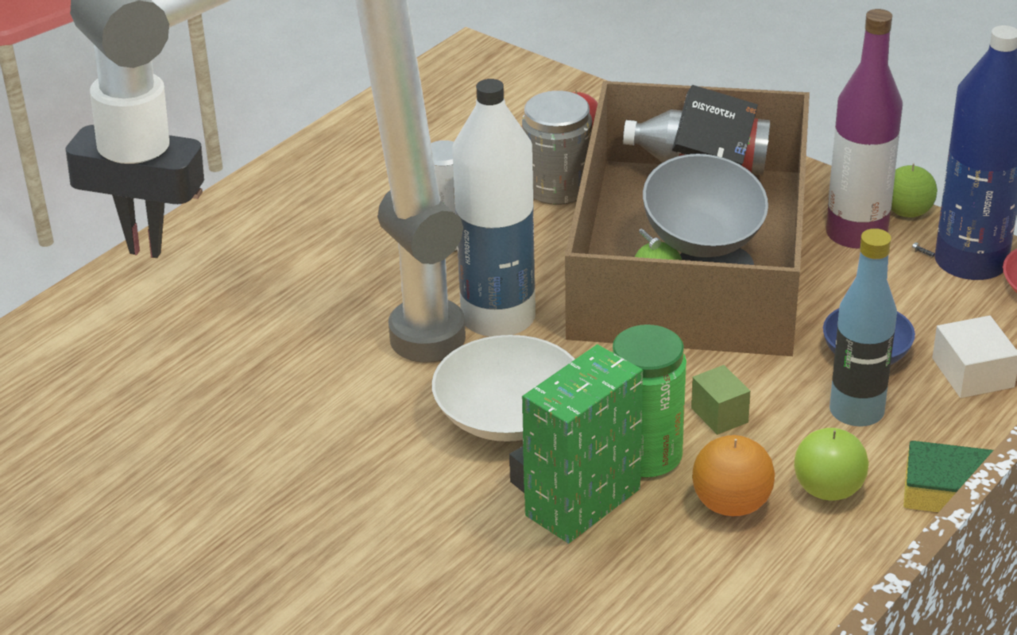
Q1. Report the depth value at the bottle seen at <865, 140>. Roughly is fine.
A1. 2.3 m

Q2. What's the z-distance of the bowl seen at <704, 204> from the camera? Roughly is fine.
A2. 2.3 m

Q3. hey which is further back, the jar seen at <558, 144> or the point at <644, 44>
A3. the point at <644, 44>

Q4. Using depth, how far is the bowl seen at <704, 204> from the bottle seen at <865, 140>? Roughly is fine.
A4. 0.2 m

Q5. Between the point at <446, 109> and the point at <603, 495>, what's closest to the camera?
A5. the point at <603, 495>

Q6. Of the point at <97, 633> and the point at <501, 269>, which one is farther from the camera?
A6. the point at <501, 269>

